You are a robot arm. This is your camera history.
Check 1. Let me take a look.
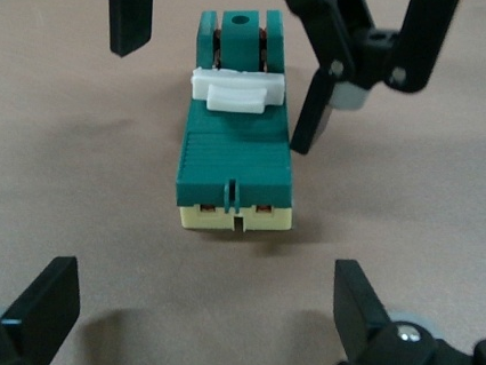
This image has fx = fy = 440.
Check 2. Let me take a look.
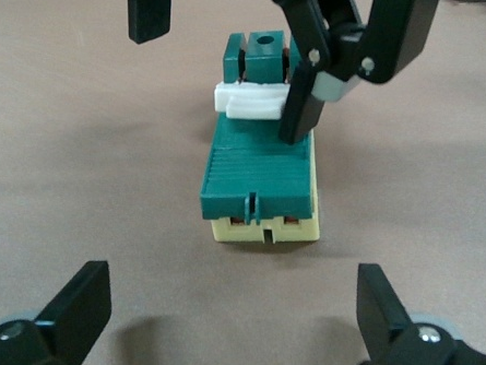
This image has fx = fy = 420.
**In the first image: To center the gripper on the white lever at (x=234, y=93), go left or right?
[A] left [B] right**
B

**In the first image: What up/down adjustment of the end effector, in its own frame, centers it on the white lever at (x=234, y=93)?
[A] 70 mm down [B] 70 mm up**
B

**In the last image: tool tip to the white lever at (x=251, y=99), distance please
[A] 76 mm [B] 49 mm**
A

